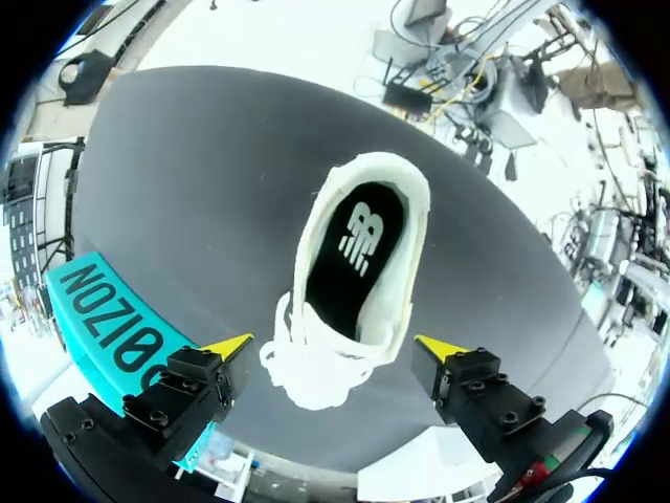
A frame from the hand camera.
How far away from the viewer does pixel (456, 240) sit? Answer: 21.9 cm.
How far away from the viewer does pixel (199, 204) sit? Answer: 22.6 cm.
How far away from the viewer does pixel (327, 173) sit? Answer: 21.1 cm.
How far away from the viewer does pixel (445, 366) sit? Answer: 7.1 cm.
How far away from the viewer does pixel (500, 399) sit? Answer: 4.5 cm.
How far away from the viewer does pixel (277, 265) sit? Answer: 23.9 cm.
